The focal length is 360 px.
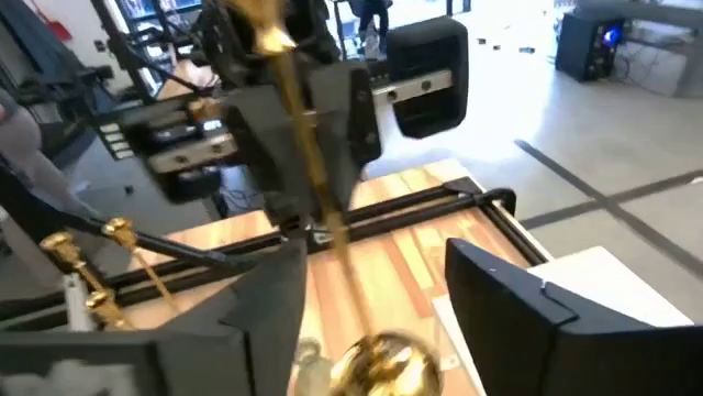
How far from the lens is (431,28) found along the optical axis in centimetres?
18.6

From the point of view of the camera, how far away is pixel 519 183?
207.3 centimetres

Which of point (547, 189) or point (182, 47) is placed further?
point (182, 47)

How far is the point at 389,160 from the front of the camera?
2499 millimetres

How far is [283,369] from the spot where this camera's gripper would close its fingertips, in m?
0.04

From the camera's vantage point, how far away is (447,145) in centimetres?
254.2

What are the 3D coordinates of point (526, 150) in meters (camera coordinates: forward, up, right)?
(2.327, 0.289, 1.161)

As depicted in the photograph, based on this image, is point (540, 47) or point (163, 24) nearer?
point (163, 24)

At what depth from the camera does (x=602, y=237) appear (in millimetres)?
1657

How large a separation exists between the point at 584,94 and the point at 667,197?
1.32 meters

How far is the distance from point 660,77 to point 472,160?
1.72m

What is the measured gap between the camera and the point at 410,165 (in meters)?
2.40

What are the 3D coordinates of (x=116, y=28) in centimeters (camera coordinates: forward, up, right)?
(144.0, 67.8, -95.1)

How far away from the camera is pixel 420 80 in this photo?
0.653 feet

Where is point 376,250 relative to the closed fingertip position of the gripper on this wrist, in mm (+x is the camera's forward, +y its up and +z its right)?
(561, -86, 39)

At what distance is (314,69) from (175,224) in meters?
2.21

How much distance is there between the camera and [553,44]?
3.62m

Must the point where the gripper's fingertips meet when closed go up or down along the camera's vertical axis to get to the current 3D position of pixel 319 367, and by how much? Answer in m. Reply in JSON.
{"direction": "down", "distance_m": 0.202}

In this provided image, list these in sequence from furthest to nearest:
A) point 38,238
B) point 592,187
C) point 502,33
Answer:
point 502,33 > point 592,187 > point 38,238

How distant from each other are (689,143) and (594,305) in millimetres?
2874

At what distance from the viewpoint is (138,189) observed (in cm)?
254.5

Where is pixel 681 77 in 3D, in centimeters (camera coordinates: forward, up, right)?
(253.1, 83.5, 238.2)

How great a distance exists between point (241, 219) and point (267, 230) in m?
0.09

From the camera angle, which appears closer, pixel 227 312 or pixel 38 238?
pixel 227 312

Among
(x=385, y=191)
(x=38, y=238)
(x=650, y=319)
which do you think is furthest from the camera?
(x=385, y=191)

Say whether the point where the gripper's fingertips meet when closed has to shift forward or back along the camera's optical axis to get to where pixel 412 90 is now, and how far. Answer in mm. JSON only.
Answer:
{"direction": "forward", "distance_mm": 92}

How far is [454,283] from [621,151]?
2651 millimetres
